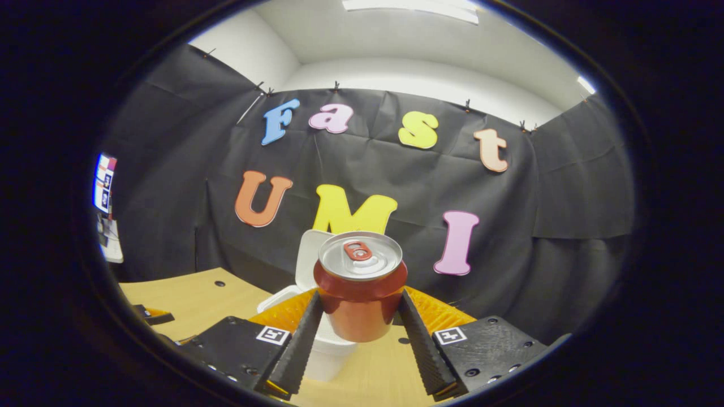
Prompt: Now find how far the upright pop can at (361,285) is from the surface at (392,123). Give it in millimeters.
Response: 902 mm

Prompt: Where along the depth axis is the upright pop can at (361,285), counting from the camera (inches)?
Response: 3.6 in

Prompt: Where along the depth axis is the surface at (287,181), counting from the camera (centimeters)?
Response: 80.6 cm

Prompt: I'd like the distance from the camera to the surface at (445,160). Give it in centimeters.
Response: 73.6 cm

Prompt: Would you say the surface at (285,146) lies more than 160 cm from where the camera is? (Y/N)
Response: N

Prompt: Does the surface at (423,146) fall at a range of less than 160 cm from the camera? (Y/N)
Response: Y

